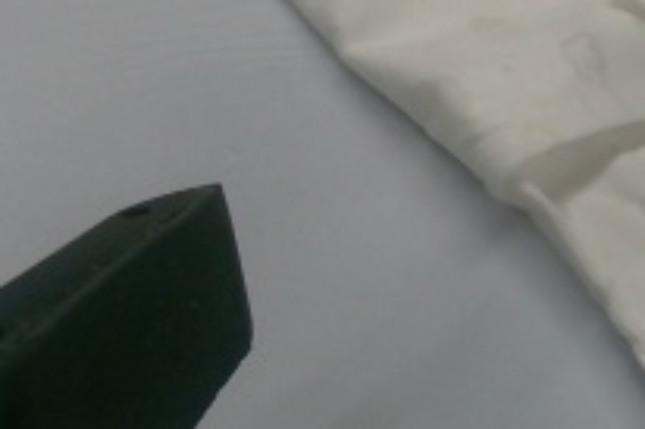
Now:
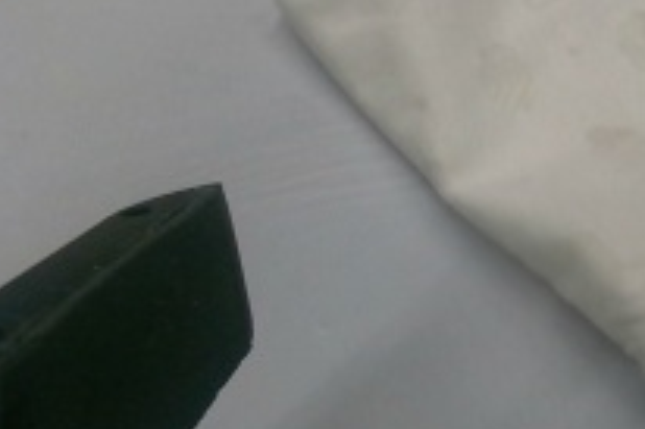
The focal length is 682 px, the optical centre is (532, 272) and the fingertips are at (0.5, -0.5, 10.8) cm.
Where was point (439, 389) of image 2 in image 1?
[323, 204]
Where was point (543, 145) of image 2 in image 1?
[429, 25]
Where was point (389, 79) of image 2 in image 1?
out of view
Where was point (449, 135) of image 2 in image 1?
[350, 9]
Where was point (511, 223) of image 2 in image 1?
[390, 73]
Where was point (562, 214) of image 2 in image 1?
[430, 65]
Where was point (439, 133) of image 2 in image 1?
[342, 6]
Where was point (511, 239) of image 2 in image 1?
[392, 88]
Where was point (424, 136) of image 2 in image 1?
[329, 8]
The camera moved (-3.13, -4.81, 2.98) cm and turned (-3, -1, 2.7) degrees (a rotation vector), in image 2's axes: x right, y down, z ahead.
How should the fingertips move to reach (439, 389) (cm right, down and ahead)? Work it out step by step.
In image 1: (323, 204)
Lens distortion: small
With the camera's turn undone = (323, 204) rotated by (3, 1, -2.7) degrees = (331, 178)
Parallax in y = 178 - 389 = -211 px
Pixels from centre = 178 - 272 = -94 px
Depth = (focal length · move down - pixels from centre · move ahead) / parallax = (682 · (-4.81) - (-94) · 2.98) / (-211) = (-3280.42 - (-280.12)) / (-211) = -3000.3 / (-211) = 14.2 cm
Right of the camera = (x - centre x) · depth / focal length = (439 - 532) · 14.2 / 682 = -1.9 cm
Down from the camera = (y - centre y) · depth / focal length = (389 - 272) · 14.2 / 682 = 2.4 cm
Offset = (right, down, depth) - fingertips = (-1.9, 2.4, 14.2) - (0.5, -0.5, 10.8) = (-2.4, 2.9, 3.4) cm
Would the fingertips close on that exact spot? no
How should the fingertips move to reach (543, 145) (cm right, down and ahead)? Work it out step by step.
In image 1: (429, 25)
Lens distortion: small
With the camera's turn undone = (429, 25) rotated by (3, 1, -2.7) degrees = (427, -10)
Parallax in y = -10 - 145 = -155 px
Pixels from centre = -10 - 272 = -282 px
Depth = (focal length · move down - pixels from centre · move ahead) / parallax = (682 · (-4.81) - (-282) · 2.98) / (-155) = (-3280.42 - (-840.36)) / (-155) = -2440.06 / (-155) = 15.7 cm
Right of the camera = (x - centre x) · depth / focal length = (543 - 532) · 15.7 / 682 = 0.3 cm
Down from the camera = (y - centre y) · depth / focal length = (145 - 272) · 15.7 / 682 = -2.9 cm
Offset = (right, down, depth) - fingertips = (0.3, -2.9, 15.7) - (0.5, -0.5, 10.8) = (-0.2, -2.4, 4.9) cm
Would the fingertips close on that exact spot? no
